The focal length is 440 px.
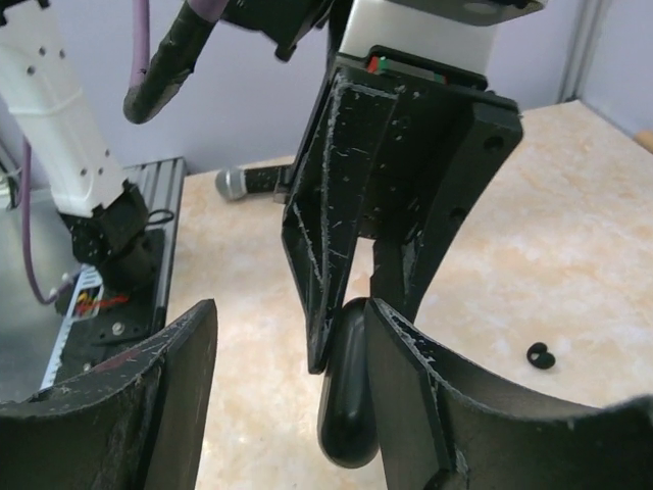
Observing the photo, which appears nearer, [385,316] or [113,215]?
[385,316]

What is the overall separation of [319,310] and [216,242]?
459mm

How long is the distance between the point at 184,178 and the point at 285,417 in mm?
494

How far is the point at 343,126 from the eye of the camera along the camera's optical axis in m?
0.16

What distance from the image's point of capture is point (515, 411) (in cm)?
6.1

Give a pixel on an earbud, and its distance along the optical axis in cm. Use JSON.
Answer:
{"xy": [541, 355], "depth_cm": 43.0}

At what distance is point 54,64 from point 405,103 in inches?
13.73

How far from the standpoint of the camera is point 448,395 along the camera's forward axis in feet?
0.24

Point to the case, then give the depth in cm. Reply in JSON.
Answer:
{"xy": [348, 393], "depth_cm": 16.1}

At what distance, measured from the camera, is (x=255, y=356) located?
1.552ft

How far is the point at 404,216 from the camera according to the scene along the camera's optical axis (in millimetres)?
208

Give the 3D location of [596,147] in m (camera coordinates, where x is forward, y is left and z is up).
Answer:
(0.686, -0.407, 0.147)

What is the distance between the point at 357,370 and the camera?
6.45 inches

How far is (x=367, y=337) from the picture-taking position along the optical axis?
0.14 meters

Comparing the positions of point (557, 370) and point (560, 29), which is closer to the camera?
point (557, 370)

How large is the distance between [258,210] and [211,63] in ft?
0.85

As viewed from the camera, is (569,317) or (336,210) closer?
(336,210)

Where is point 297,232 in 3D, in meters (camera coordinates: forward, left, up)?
(0.215, 0.015, 0.006)

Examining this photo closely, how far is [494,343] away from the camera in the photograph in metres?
0.46
